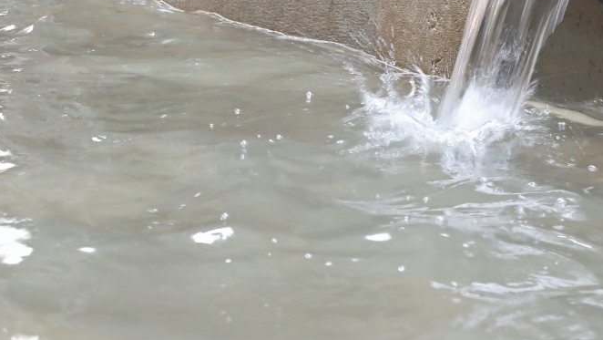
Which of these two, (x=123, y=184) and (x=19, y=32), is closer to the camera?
(x=123, y=184)

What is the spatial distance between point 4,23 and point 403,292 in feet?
14.6

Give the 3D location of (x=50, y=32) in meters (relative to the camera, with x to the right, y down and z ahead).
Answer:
(-1.35, -0.74, 5.77)

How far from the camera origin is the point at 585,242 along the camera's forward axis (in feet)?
8.53

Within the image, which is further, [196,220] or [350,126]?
[350,126]

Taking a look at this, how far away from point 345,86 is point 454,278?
207cm

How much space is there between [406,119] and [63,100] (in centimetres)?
127

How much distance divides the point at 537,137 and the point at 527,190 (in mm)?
637

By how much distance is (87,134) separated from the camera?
350 cm

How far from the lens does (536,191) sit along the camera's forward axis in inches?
117

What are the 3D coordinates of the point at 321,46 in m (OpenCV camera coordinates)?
(0.10, -0.60, 5.30)

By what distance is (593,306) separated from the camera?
7.33 feet

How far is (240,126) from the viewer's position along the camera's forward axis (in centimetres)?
363

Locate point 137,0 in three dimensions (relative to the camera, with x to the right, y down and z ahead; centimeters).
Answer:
(-111, -115, 733)

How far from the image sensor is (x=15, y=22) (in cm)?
617

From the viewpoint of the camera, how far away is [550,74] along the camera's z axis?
4.10 m

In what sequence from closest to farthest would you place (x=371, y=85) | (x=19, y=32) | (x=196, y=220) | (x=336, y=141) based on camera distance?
(x=196, y=220)
(x=336, y=141)
(x=371, y=85)
(x=19, y=32)

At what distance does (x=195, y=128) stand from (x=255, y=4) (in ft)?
8.21

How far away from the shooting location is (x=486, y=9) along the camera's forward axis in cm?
390

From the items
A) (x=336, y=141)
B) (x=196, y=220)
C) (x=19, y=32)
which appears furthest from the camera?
(x=19, y=32)

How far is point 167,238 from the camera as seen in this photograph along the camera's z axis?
8.34 feet

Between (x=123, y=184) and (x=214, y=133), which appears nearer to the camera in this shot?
(x=123, y=184)

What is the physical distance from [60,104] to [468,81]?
146 centimetres
